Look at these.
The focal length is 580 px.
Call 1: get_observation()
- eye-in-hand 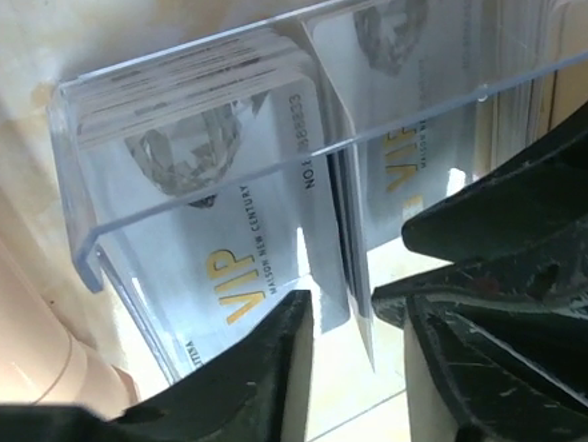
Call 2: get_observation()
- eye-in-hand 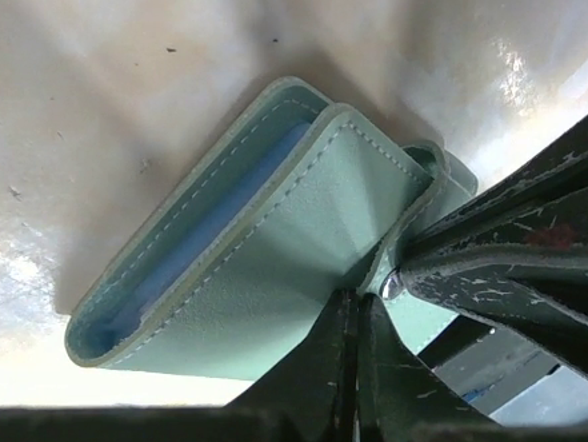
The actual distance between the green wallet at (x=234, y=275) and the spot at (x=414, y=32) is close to 6.1 centimeters.
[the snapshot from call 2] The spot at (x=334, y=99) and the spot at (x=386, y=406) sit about 6.6 centimeters from each other.
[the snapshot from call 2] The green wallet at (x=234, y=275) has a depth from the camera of 11.5 centimeters.
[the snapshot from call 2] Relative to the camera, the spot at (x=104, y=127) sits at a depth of 10.1 centimeters.
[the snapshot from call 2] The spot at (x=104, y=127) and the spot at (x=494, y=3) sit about 8.3 centimeters from each other.
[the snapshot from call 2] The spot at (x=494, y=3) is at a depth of 12.0 centimeters.
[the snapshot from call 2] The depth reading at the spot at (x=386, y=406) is 7.6 centimeters.
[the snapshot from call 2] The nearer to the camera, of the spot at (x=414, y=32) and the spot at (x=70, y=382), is the spot at (x=414, y=32).
